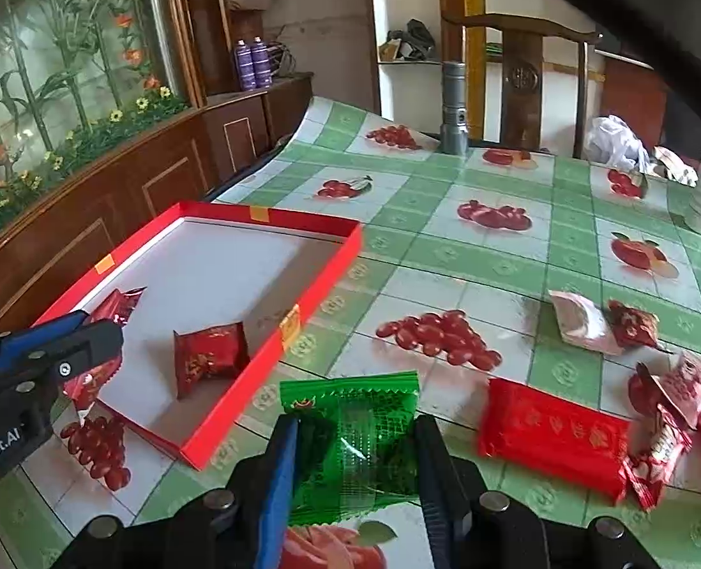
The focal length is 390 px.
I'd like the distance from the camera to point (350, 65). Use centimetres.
approximately 156.5 cm
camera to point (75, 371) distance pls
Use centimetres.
approximately 12.4 cm
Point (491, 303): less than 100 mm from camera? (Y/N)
N
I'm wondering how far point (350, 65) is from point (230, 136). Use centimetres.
approximately 63.0 cm
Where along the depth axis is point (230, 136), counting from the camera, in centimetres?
approximately 140.5 cm
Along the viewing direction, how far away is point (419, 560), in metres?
approximately 0.165 m
